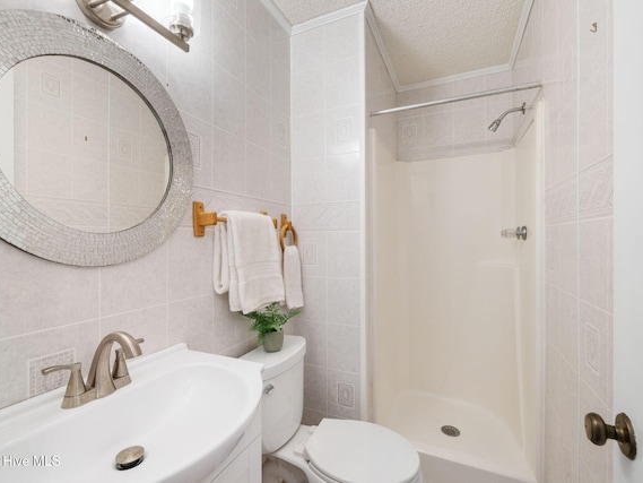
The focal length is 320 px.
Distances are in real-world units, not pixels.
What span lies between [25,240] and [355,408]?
1.46 metres

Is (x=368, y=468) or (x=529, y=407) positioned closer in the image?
(x=368, y=468)

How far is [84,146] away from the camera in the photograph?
82 centimetres

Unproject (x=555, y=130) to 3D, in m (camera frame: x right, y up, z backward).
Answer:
(0.81, 0.39, -1.12)

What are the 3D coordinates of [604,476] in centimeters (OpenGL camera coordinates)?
(68, -57, -78)

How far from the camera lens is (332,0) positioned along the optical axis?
59.7 inches

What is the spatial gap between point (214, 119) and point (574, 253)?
1.28 metres

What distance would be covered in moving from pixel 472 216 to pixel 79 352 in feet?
7.20

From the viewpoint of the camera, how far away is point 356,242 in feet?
5.17

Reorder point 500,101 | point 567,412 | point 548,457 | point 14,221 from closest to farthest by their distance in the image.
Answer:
point 14,221 < point 567,412 < point 548,457 < point 500,101

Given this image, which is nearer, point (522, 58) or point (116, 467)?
point (116, 467)

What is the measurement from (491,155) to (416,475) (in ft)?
6.23

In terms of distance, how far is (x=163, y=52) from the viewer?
3.34 feet

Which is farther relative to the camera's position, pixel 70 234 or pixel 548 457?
pixel 548 457

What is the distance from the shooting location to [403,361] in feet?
7.49

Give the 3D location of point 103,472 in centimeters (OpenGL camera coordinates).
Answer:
(-48, -51, -70)

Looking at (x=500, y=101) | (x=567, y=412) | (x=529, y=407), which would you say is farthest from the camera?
(x=500, y=101)

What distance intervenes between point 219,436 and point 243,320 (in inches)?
28.0

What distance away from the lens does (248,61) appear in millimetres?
1402

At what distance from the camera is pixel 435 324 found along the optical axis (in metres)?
2.29

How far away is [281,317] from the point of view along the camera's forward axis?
1.34 m

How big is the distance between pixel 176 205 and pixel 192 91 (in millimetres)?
418

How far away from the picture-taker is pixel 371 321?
5.41 ft
